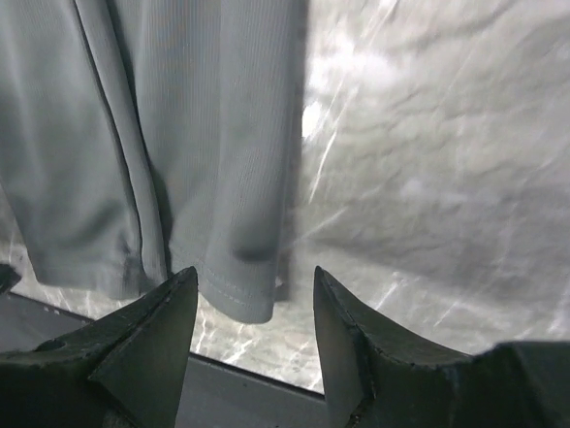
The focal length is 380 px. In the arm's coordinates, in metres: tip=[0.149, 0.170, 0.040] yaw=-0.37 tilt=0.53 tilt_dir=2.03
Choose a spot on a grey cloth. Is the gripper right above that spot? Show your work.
Grey cloth: pixel (131, 118)
Where the gripper would land: (281, 243)
Offset right in the picture ~ -0.075 m
Offset up in the picture ~ 0.048 m
Picture right, in the arm's axes = (cos(yaw), sin(yaw)) = (cos(-0.37), sin(-0.37)) = (0.932, -0.362)
Picture up, in the arm's axes = (-sin(yaw), cos(yaw)) = (0.362, 0.932)
Move = offset right * picture right + offset up * picture up = -0.075 * (0.932, -0.362) + 0.048 * (0.362, 0.932) = (-0.053, 0.072) m
New position = tip + move = (0.149, 0.170) + (-0.053, 0.072) = (0.096, 0.242) m
Length of the move = sqrt((-0.053)**2 + 0.072**2) = 0.089 m
Lined up (within 0.02 m)? 0.089 >= 0.02, so no
